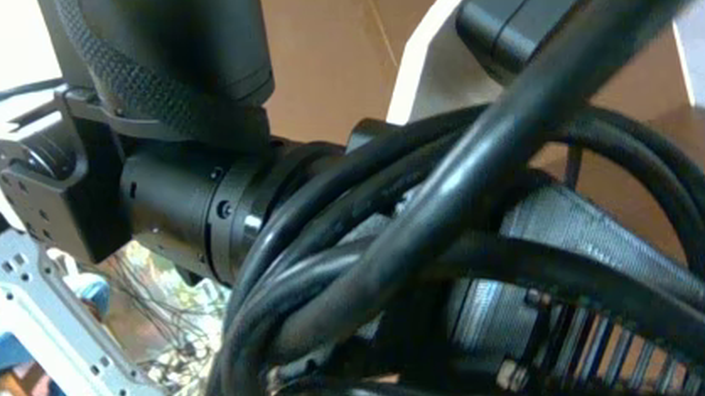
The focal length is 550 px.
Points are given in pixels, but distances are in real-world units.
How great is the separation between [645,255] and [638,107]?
91.7cm

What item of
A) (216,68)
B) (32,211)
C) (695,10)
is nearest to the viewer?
(216,68)

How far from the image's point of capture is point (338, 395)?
0.318 feet

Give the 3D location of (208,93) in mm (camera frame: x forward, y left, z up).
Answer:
(159, 42, 30)

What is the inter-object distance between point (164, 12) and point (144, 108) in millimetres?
29

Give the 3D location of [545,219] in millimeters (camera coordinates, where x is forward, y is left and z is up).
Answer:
(124, -42, -5)

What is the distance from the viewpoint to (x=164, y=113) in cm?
15.8

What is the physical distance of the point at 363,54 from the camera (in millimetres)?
877

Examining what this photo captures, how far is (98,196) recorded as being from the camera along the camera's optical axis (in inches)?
7.65

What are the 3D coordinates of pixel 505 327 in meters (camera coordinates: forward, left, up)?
(0.124, -0.033, -0.029)

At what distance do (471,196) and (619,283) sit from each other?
0.037 metres

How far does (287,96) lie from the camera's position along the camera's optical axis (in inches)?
35.06

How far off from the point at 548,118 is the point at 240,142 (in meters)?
0.124

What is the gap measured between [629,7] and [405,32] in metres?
0.842

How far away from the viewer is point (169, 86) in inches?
6.05

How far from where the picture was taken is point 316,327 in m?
0.080

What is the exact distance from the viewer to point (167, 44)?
14.8 cm

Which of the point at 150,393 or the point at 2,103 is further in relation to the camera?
the point at 150,393

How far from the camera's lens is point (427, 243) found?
68 millimetres

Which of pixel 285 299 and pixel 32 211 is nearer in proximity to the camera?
pixel 285 299

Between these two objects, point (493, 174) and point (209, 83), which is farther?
point (209, 83)

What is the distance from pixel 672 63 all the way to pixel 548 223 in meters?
0.934

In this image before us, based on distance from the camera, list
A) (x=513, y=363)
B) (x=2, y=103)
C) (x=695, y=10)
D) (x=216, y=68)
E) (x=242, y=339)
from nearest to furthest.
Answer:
(x=242, y=339)
(x=513, y=363)
(x=216, y=68)
(x=2, y=103)
(x=695, y=10)
